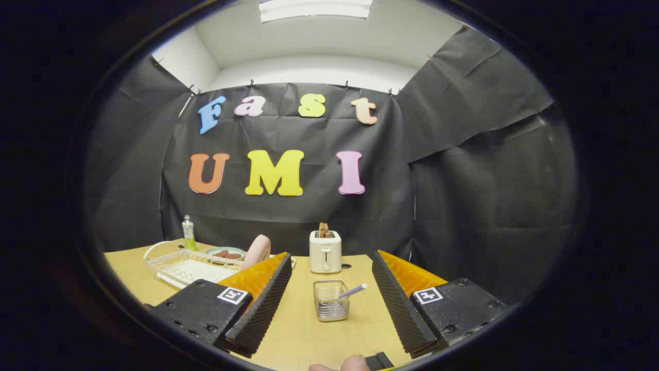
Work out which of the surface at column 417, row 233 and the spot at pixel column 236, row 251 is closer to the camera. The spot at pixel column 236, row 251
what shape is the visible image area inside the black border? roughly oval
How far from the camera would you say the cream-white two-slot toaster at pixel column 325, row 251 is? 56.0 centimeters
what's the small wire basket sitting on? The wire basket is sitting on the light wood table.
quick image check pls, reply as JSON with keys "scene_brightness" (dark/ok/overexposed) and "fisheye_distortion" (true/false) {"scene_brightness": "ok", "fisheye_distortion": true}
